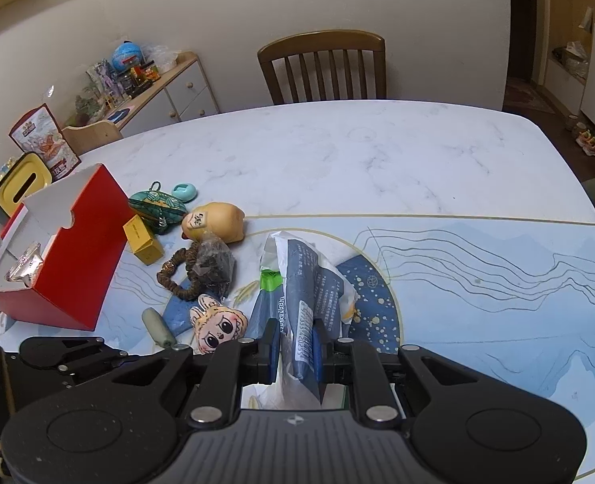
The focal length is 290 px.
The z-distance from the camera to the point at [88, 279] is 31 cm.
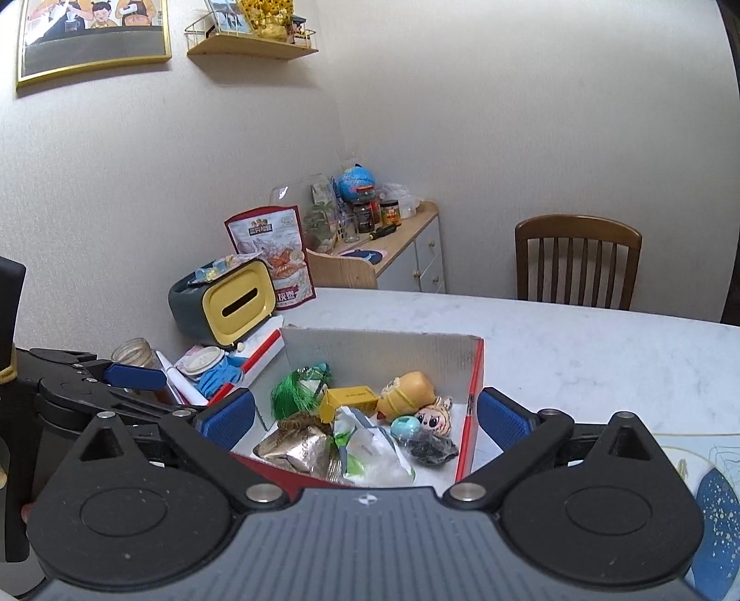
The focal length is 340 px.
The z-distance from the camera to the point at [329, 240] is 100 cm.
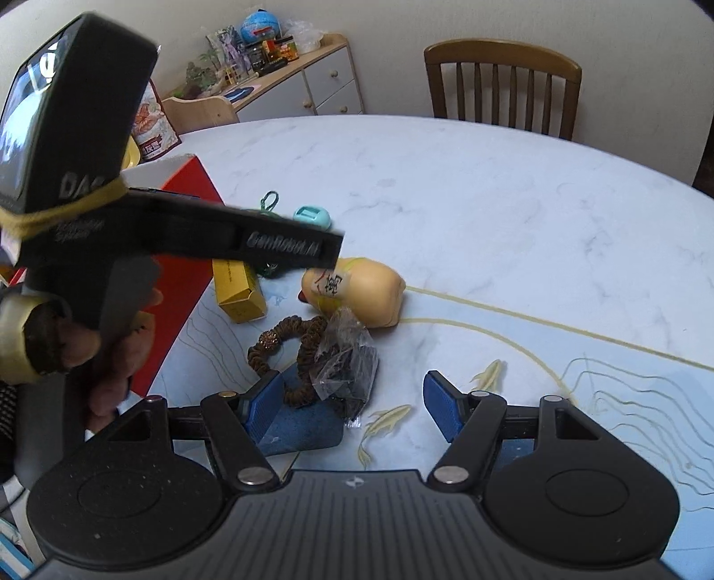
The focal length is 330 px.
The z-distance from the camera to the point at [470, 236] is 28 cm.
